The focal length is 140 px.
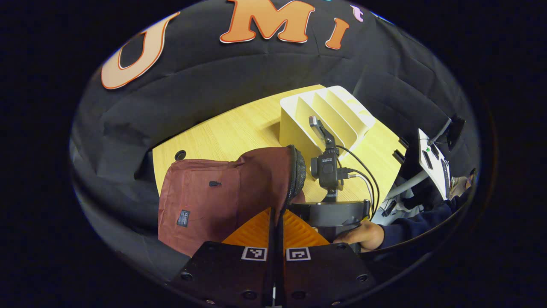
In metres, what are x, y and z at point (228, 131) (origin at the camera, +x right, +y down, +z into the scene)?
(-0.172, -0.109, 0.520)

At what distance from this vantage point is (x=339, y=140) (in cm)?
34.5

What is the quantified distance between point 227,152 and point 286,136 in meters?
0.215

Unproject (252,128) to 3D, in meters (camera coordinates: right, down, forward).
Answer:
(-0.075, -0.127, 0.534)

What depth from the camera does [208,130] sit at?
20.53 inches

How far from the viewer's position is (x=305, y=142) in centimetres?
35.5

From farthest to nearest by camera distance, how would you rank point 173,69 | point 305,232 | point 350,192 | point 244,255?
point 350,192 → point 173,69 → point 305,232 → point 244,255

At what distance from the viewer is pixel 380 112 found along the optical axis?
833mm

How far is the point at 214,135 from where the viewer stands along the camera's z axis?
508mm

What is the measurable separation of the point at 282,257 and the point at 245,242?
1.19 inches

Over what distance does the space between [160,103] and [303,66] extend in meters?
0.634

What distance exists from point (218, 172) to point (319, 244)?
1.074ft

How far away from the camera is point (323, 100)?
407mm

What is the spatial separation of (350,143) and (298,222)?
1.234 ft

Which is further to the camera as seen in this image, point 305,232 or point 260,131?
point 260,131

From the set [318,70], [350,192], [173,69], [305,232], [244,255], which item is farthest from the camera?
[318,70]

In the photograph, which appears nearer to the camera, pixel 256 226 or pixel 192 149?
pixel 256 226

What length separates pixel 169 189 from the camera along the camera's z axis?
0.298m

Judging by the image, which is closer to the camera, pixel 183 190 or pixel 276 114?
pixel 183 190

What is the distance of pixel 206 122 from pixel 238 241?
588mm

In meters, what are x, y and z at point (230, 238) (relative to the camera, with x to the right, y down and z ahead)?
(-0.030, 0.069, 0.080)

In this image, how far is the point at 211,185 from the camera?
0.323 meters

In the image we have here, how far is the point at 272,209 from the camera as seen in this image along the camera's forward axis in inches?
5.29
